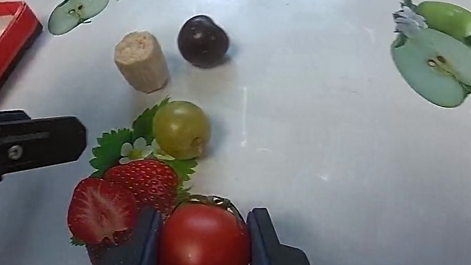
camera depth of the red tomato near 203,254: 4.1 inches.
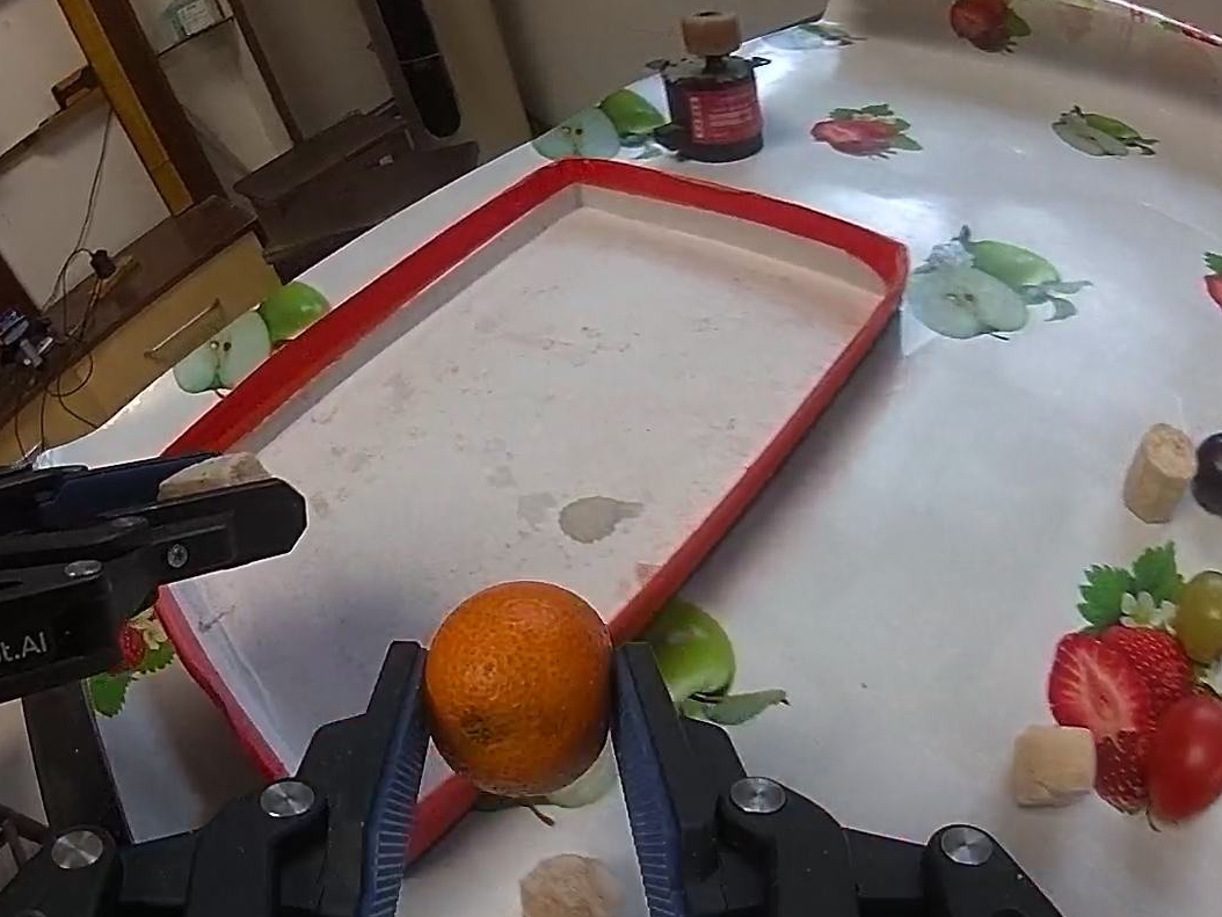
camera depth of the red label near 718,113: 14.4 inches.
